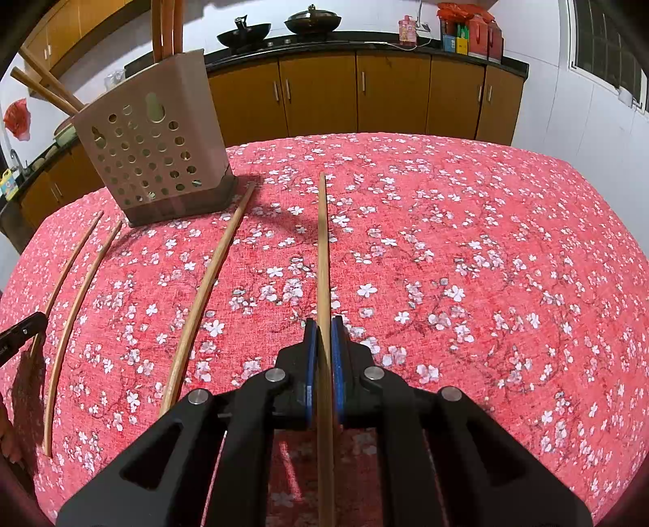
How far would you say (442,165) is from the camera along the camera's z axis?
0.24 meters

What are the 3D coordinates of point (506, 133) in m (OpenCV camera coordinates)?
(1.264, -0.900, 1.208)

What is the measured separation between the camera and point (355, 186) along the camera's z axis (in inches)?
8.55

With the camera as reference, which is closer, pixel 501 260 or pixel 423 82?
pixel 501 260

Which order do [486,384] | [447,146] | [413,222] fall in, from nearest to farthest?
1. [486,384]
2. [413,222]
3. [447,146]

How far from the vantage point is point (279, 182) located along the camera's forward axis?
0.23 metres

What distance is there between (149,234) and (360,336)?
21.1cm

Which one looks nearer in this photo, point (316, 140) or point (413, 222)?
point (413, 222)

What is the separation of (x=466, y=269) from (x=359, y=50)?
1.26 meters

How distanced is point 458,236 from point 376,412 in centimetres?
15.2

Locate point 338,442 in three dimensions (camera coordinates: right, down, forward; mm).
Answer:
(7, 81, 92)

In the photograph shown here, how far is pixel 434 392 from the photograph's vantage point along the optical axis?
4.02 inches

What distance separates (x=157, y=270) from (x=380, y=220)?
0.18 meters

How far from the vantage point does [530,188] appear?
219mm

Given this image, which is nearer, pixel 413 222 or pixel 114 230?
pixel 413 222

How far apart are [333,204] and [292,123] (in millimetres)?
1189

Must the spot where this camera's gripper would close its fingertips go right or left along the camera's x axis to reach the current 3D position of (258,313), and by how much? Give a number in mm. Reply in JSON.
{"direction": "left", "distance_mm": 39}

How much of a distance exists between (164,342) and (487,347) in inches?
7.49

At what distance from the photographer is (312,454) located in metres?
0.09

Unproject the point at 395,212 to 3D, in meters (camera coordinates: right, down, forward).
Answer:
(0.056, -0.040, 0.190)

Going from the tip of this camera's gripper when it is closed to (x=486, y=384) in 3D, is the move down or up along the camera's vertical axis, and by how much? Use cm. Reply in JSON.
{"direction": "down", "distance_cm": 2.7}

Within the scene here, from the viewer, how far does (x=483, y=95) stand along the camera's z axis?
101.8 centimetres

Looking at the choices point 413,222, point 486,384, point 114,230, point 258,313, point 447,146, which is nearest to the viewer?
point 486,384

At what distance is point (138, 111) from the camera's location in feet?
0.40

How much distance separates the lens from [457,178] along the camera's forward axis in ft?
0.74

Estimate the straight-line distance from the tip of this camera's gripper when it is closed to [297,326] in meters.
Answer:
0.02

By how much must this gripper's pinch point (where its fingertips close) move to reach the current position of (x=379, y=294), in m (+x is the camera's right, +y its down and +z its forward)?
(0.031, -0.018, 0.013)
